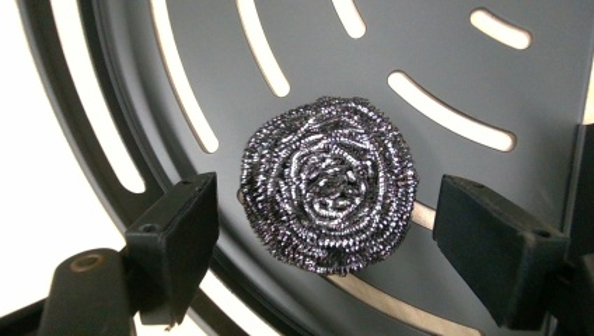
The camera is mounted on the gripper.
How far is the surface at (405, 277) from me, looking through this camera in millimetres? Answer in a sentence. I'd estimate 130 mm.
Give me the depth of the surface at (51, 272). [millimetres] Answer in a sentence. It's roughly 153 mm from the lens.
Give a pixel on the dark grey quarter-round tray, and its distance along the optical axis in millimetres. (447, 77), 127 mm
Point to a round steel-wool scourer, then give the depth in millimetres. (329, 185), 93 mm
